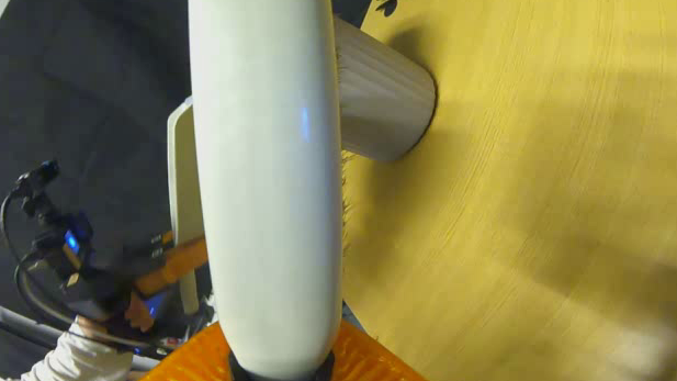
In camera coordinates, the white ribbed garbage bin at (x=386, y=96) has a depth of forty-nine centimetres.
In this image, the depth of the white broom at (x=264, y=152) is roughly eight centimetres.
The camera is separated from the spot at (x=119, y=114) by one hundred fifteen centimetres.
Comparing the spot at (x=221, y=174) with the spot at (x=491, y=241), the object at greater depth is the spot at (x=491, y=241).
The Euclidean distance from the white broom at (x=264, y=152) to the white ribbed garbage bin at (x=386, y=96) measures forty-four centimetres.
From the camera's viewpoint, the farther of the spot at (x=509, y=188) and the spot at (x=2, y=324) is the spot at (x=2, y=324).
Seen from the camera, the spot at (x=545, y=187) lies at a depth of thirty-three centimetres.
